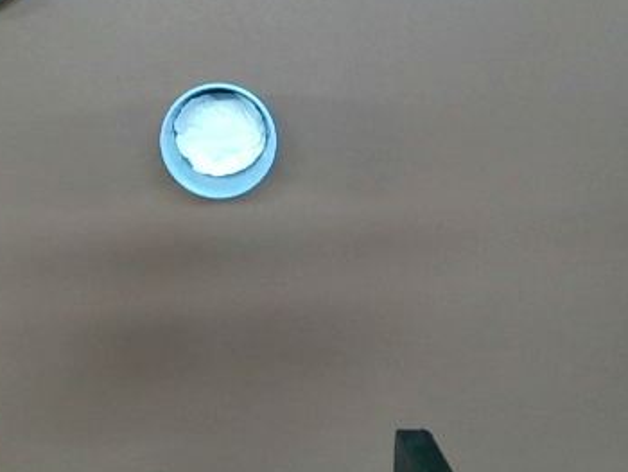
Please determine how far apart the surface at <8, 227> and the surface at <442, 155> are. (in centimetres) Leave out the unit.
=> 36.9
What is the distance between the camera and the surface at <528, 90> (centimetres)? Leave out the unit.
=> 58.6
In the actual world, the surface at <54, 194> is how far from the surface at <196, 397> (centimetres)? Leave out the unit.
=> 21.5
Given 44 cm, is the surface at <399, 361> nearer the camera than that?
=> No
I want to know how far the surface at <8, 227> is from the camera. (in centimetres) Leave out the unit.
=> 56.1
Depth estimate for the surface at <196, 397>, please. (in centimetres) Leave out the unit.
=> 61.5
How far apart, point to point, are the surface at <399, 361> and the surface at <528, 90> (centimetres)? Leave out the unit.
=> 25.4
